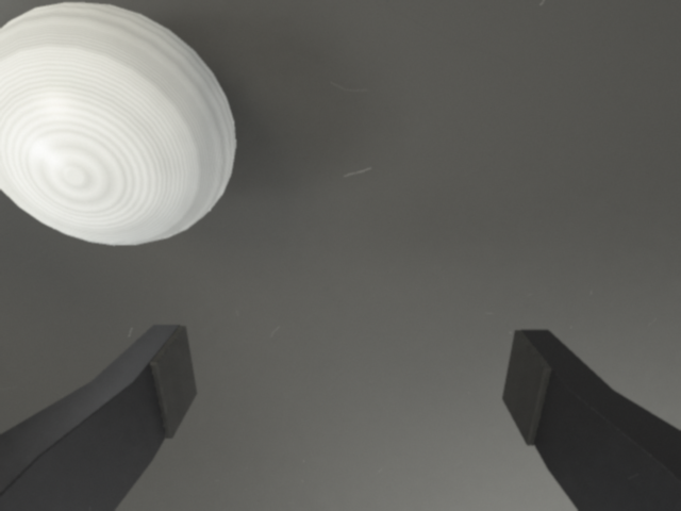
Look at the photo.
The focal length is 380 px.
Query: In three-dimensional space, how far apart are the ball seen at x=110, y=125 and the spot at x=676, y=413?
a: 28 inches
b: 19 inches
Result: b
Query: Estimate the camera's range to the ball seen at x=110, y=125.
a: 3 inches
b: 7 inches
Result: a
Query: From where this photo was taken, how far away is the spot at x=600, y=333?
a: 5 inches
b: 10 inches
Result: b
